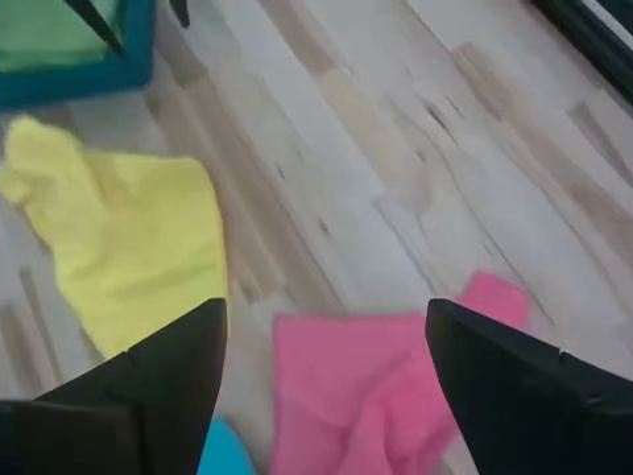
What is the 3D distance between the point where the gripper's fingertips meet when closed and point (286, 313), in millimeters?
310

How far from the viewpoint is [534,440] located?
69mm

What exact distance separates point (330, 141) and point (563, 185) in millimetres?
222

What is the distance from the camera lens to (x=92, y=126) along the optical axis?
49.3 centimetres

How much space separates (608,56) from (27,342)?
65.1cm

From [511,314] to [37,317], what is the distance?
18.74 inches

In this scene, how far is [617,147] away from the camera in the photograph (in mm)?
408

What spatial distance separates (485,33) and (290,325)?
1.167ft

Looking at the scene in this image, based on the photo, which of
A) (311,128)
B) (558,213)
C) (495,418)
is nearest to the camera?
(495,418)

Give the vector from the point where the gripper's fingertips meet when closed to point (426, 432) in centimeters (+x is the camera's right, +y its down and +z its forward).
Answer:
(8.5, 13.8, 24.0)

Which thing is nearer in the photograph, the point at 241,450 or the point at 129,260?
the point at 241,450

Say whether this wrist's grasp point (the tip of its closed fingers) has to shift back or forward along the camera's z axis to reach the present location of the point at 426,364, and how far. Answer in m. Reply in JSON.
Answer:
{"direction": "forward", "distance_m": 0.261}

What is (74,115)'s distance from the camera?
0.500 metres

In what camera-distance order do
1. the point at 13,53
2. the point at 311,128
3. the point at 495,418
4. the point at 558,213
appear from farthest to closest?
the point at 13,53
the point at 311,128
the point at 558,213
the point at 495,418

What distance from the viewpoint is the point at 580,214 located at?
1.308ft

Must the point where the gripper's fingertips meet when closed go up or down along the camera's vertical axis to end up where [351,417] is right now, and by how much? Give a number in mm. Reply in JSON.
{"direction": "down", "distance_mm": 137}

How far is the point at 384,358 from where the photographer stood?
15.15 inches

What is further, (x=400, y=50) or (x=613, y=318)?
(x=400, y=50)

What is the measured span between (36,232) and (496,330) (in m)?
0.527

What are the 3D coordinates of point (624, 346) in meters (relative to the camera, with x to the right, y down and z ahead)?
(0.254, 0.090, 0.370)

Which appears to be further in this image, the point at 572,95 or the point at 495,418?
the point at 572,95

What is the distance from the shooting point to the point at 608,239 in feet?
1.283

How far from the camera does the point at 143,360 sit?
2.70 inches

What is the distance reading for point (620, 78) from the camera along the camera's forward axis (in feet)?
1.357

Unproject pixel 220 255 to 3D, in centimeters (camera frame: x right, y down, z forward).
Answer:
(-9.8, 1.8, 42.9)

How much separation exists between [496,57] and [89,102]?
46.2 centimetres

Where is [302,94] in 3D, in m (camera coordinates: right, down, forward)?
(-0.016, -0.155, 0.464)
